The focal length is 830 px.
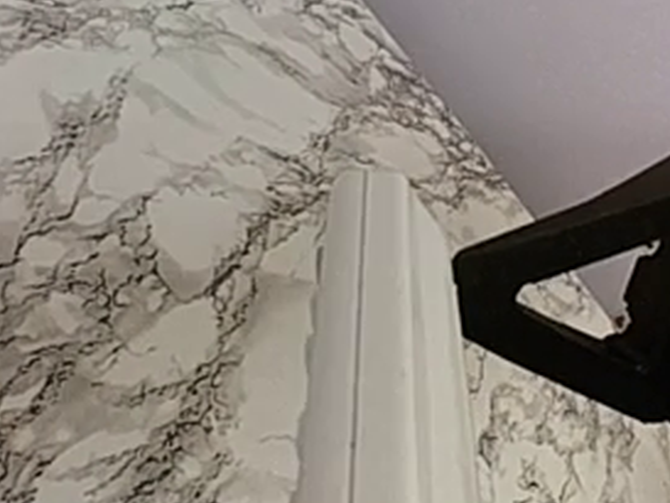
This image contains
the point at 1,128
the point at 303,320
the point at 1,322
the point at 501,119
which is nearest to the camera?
the point at 1,322

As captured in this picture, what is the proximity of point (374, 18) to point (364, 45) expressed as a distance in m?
0.065

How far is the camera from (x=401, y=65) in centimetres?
69.4

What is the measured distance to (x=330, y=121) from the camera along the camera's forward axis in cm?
54.0

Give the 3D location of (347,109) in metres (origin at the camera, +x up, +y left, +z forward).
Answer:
(0.098, -0.008, 0.568)

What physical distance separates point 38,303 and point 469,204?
1.299 feet

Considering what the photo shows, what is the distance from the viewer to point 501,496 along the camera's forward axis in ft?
1.383

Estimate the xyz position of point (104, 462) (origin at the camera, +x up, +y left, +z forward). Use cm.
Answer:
(-7.3, 7.9, 27.2)

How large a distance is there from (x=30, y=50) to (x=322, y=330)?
0.312 metres

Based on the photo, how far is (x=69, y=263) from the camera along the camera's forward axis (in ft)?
1.029

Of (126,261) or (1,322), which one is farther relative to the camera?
(126,261)

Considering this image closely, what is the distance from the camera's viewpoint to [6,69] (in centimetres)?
34.7

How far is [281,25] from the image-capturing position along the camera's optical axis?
22.65 inches

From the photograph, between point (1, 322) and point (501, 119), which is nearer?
point (1, 322)

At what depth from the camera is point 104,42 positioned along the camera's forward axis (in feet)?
1.348

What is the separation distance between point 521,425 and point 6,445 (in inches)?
12.69

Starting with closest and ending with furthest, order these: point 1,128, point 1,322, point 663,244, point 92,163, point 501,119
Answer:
point 663,244, point 1,322, point 1,128, point 92,163, point 501,119

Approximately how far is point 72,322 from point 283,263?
13.7 centimetres

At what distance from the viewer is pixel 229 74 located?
485mm

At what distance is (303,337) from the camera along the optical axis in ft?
1.276

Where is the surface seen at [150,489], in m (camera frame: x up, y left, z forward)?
(-0.084, 0.065, 0.279)

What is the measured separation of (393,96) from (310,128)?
0.149 meters

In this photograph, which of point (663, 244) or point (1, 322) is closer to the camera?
point (663, 244)
